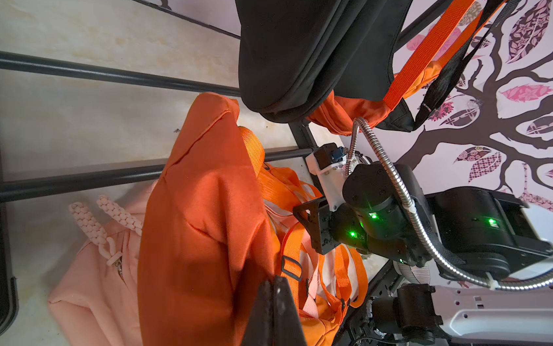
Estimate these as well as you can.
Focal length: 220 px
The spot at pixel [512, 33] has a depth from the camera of 0.550 meters.
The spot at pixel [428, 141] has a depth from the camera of 0.690 meters.
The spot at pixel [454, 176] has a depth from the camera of 0.657 meters.
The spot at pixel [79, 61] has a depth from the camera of 0.323 meters.
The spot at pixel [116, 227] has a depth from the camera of 0.246 meters.
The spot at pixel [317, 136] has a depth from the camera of 0.692 meters.
